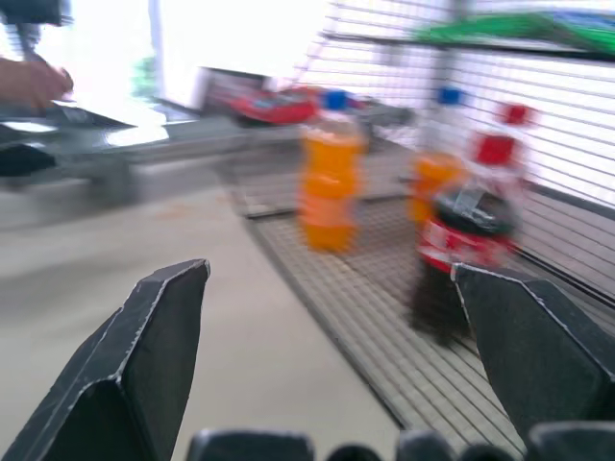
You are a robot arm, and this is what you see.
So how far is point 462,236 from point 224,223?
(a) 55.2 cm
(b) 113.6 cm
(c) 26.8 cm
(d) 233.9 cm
(c) 26.8 cm
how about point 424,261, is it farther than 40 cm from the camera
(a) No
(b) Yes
(a) No
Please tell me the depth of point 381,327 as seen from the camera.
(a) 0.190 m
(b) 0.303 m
(b) 0.303 m
